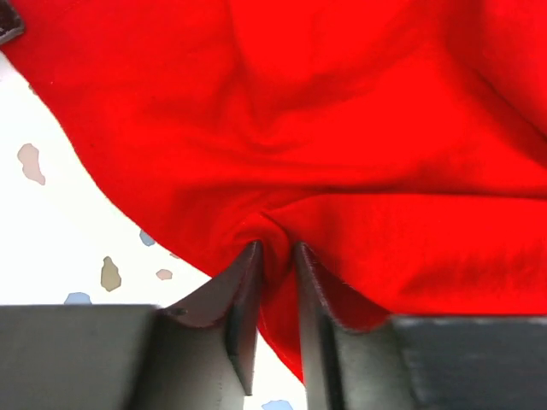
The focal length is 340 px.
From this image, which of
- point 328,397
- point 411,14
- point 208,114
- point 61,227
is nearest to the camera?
point 328,397

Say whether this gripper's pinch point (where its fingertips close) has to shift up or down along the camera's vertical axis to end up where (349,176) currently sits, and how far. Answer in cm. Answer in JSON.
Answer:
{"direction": "up", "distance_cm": 3.1}

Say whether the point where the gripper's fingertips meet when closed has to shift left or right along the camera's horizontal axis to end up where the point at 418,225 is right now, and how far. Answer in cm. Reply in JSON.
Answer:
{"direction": "right", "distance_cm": 5.5}

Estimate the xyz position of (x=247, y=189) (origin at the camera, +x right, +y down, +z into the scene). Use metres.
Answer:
(-0.014, -0.009, 0.140)

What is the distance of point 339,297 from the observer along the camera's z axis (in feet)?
0.288

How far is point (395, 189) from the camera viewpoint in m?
0.134

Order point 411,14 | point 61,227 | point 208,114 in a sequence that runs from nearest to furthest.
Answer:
point 411,14 < point 208,114 < point 61,227

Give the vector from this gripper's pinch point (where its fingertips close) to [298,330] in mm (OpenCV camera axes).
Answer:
(10, 36, 2)

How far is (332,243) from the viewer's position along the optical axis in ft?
0.452

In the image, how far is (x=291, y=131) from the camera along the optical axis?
0.432ft

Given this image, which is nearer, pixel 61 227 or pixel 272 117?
pixel 272 117

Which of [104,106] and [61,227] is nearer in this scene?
[104,106]

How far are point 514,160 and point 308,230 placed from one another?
0.265 ft

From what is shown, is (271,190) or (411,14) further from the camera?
(271,190)

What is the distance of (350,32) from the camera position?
11.5 centimetres

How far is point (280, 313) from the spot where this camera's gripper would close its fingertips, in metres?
0.029

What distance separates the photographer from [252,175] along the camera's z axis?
136mm

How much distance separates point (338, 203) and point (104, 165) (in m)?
0.100

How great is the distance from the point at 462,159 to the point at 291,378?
134 mm

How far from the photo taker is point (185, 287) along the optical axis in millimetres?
164

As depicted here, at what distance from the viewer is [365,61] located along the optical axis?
0.119 m

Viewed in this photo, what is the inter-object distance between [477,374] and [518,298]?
127 mm

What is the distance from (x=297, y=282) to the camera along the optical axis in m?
0.134

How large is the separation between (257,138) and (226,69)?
0.029 metres

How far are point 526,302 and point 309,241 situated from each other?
0.289 ft

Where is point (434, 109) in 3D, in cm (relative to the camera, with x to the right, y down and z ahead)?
(5.7, -3.8, 12.4)

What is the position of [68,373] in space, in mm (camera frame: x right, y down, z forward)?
(-19, 15, 30)
